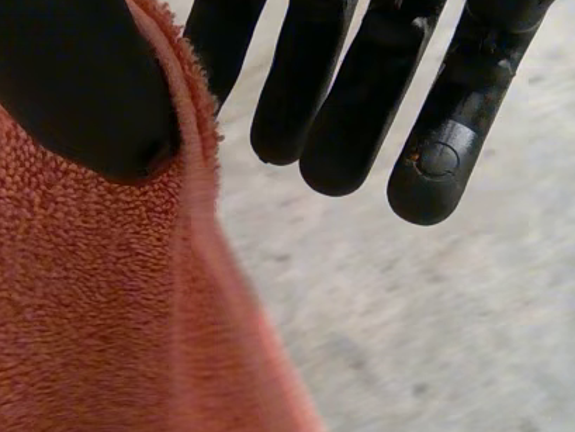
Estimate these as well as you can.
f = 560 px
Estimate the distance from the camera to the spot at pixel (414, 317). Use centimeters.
Somewhere near 56.4 cm.
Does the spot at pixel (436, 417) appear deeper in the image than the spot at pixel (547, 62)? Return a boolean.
False
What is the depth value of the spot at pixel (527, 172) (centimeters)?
I'd say 63.2 cm.
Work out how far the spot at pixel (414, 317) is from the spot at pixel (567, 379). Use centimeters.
~16.1 cm
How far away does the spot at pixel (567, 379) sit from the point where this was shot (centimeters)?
The depth is 56.3 cm.
